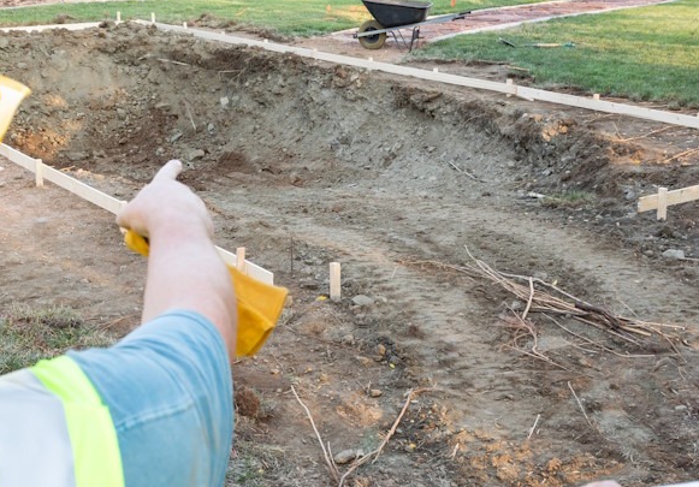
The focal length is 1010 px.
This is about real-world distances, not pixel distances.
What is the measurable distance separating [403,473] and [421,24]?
1352 cm

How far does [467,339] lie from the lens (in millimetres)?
6512

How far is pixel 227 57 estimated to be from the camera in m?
16.0

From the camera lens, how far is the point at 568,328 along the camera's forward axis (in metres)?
6.65

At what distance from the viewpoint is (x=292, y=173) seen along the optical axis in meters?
12.9

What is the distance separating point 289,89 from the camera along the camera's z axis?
14730 millimetres

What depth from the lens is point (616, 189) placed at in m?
9.51

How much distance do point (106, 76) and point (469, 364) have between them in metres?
11.6

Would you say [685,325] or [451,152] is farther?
[451,152]

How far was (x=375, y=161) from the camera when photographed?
41.2ft

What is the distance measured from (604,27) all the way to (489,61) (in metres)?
5.21

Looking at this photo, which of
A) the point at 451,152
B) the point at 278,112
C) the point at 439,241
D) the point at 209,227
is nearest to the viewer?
the point at 209,227

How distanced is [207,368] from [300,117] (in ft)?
42.4

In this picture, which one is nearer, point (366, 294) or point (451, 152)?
point (366, 294)

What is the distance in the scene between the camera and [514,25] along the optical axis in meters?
19.5

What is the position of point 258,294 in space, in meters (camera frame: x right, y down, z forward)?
(-0.18, 0.10, 1.99)

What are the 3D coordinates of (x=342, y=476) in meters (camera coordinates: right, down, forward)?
(-0.03, 1.16, 5.01)

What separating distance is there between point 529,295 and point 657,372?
1.27 metres

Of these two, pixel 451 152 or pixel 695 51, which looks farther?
pixel 695 51

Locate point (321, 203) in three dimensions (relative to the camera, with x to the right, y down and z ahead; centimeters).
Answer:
(-28, -40, 1036)

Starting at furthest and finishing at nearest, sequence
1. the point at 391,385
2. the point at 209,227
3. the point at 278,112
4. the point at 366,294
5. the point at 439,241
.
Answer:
1. the point at 278,112
2. the point at 439,241
3. the point at 366,294
4. the point at 391,385
5. the point at 209,227

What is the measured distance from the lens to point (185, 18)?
803 inches

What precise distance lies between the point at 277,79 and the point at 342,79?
52.3 inches
